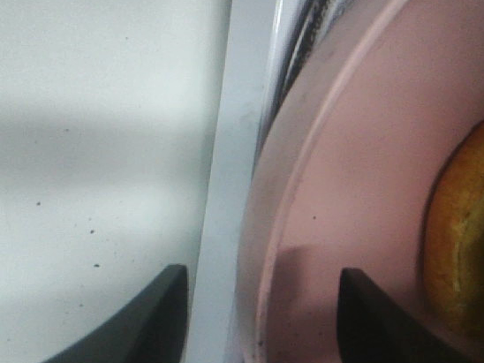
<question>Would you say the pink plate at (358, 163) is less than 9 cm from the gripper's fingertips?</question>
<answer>Yes.</answer>
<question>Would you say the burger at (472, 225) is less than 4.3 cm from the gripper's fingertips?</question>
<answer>No.</answer>
